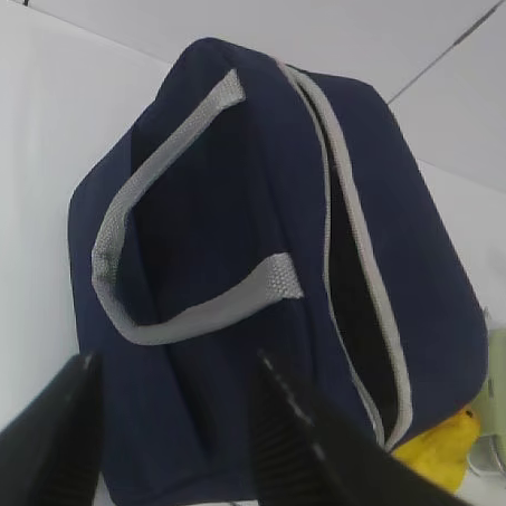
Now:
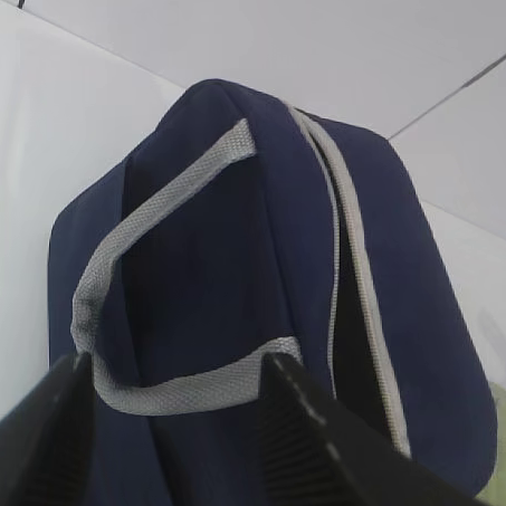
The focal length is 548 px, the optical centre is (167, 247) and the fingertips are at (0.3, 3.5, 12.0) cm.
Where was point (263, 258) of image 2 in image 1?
[258, 189]
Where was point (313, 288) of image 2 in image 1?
[304, 213]
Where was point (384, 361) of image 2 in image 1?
[376, 278]
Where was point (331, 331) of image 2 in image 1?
[326, 255]
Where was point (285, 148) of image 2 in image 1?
[273, 93]
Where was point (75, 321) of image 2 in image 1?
[95, 273]
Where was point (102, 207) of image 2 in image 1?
[112, 173]
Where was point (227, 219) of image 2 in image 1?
[224, 161]
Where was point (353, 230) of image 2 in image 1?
[341, 164]
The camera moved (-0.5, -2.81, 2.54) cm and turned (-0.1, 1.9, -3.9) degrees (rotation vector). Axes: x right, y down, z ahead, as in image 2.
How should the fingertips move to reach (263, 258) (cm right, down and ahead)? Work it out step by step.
Match in image 1: (258, 189)
Lens distortion: small
Without the rotation = (258, 189) rotated by (0.1, -1.9, 3.9) degrees = (243, 194)
Parallax in y = 194 − 258 = -64 px
Pixels from centre = 194 − 247 = -53 px
Depth = (focal length × move down − pixels from centre × move ahead) ÷ parallax = (548 × (-2.81) − (-53) × 2.54) ÷ (-64) = (-1539.88 − (-134.62)) ÷ (-64) = -1405.26 ÷ (-64) = 22.0 cm
Right of the camera = (x − centre x) × depth ÷ focal length = (263 − 167) × 22.0 ÷ 548 = 3.9 cm
Down from the camera = (y − centre y) × depth ÷ focal length = (258 − 247) × 22.0 ÷ 548 = 0.4 cm
From the fingertips = (right, down, depth) − fingertips = (3.9, 0.4, 22.0) − (0.3, 3.5, 12.0) = (3.6, -3.1, 10.0) cm
Would closing now pinch that exact spot? no
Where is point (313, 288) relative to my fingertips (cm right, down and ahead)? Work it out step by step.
Match in image 1: (304, 213)
Lens distortion: small
Without the rotation = (304, 213) rotated by (0.1, -1.9, 3.9) degrees = (287, 221)
Parallax in y = 221 − 288 = -67 px
Pixels from centre = 221 − 247 = -26 px
Depth = (focal length × move down − pixels from centre × move ahead) ÷ parallax = (548 × (-2.81) − (-26) × 2.54) ÷ (-67) = (-1539.88 − (-66.04)) ÷ (-67) = -1473.84 ÷ (-67) = 22.0 cm
Right of the camera = (x − centre x) × depth ÷ focal length = (313 − 167) × 22.0 ÷ 548 = 5.9 cm
Down from the camera = (y − centre y) × depth ÷ focal length = (288 − 247) × 22.0 ÷ 548 = 1.6 cm
From the fingertips = (right, down, depth) − fingertips = (5.9, 1.6, 22.0) − (0.3, 3.5, 12.0) = (5.6, -1.9, 10.0) cm
Would closing now pinch that exact spot? no
